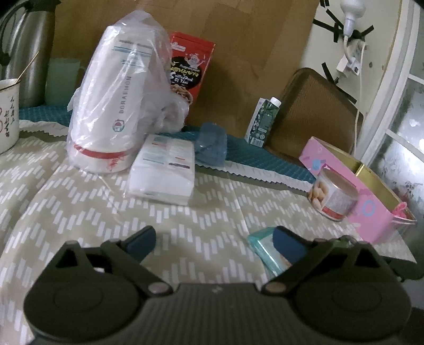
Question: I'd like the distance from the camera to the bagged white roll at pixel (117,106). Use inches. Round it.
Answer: About 6in.

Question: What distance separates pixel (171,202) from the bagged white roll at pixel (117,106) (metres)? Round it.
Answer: About 0.11m.

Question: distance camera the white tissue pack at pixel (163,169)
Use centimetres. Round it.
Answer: About 17cm.

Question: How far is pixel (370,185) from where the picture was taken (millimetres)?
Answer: About 514mm.

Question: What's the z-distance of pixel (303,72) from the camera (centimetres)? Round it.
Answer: About 45cm.

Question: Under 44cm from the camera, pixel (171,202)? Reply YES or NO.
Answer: YES.

